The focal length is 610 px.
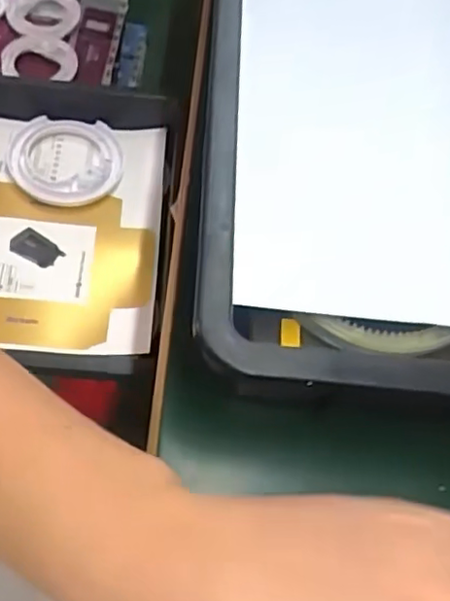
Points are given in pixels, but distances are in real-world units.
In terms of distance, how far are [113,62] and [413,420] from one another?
103.6cm

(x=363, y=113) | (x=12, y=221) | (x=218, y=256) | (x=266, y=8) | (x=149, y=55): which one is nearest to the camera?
(x=218, y=256)

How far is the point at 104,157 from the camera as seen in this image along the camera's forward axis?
71.4 centimetres

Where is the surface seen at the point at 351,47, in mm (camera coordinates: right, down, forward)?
(123, -253, 643)

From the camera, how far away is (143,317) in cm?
61.4

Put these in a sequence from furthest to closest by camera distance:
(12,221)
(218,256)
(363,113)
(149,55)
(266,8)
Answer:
1. (149,55)
2. (363,113)
3. (12,221)
4. (266,8)
5. (218,256)

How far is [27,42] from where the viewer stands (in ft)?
3.52

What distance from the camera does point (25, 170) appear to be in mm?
697

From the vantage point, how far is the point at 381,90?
69.2 cm

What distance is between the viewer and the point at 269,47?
639mm

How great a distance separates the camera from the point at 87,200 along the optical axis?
2.245 feet

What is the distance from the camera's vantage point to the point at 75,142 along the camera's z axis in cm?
73.9

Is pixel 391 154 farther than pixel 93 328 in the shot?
Yes

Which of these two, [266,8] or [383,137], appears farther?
[383,137]

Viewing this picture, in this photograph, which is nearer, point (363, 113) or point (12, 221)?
point (12, 221)

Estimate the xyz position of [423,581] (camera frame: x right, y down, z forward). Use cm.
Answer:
(4.8, 6.9, 15.3)

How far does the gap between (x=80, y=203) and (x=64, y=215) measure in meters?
0.02

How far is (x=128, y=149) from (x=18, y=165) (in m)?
0.14

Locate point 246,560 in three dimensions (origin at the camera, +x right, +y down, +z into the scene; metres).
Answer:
(0.006, 0.072, 0.168)

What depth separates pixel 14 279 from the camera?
0.63m

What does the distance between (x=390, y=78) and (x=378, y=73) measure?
0.01 meters

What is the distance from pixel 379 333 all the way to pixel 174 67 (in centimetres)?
140.4
